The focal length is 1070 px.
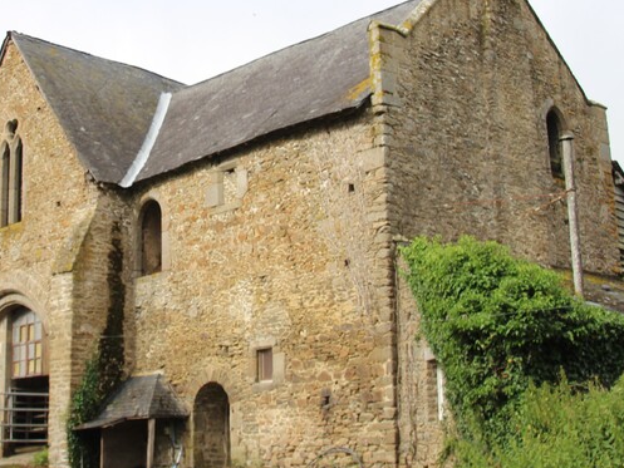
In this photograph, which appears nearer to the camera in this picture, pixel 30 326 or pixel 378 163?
pixel 378 163

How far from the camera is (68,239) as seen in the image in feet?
69.7

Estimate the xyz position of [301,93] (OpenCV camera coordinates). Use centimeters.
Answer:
(-19, -261, 1974)

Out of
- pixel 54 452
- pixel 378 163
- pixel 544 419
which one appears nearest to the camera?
pixel 544 419

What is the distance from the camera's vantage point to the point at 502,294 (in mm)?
15011

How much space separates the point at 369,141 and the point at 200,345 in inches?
204

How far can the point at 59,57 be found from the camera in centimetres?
2510

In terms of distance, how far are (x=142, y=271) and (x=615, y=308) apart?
30.4 feet

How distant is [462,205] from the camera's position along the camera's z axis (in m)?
18.5

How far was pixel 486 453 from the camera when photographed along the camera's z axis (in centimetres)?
1480

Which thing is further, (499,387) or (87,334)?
(87,334)

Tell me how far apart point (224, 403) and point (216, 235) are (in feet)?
10.4

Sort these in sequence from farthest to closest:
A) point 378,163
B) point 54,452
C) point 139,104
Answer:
point 139,104 > point 54,452 > point 378,163

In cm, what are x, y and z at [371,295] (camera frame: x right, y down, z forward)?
(93, 97, 1687)

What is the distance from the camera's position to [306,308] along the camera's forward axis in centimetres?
1781

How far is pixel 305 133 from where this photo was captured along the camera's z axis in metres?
18.4

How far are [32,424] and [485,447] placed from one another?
11395 mm

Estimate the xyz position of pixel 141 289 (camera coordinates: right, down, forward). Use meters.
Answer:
(-3.41, 1.10, 21.21)

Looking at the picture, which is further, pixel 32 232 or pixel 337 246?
pixel 32 232

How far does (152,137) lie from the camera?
23781 mm

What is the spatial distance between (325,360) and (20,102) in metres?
10.7

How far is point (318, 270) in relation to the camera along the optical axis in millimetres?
17758

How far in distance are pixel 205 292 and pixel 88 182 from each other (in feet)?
12.2
